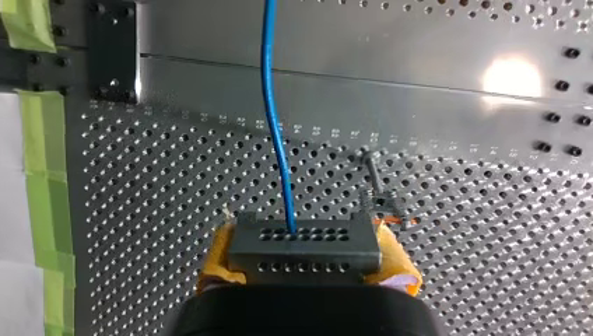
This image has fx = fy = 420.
distance camera to the surface at (134, 65): 42.9 cm
distance camera to the surface at (49, 102): 45.1 cm
distance camera to the surface at (308, 192): 46.0 cm
distance camera to the surface at (133, 157): 46.3 cm
distance camera to the surface at (48, 101): 45.1 cm
distance camera to the surface at (530, 189): 43.5 cm
sensor-to-surface at (277, 105) distance: 43.2 cm
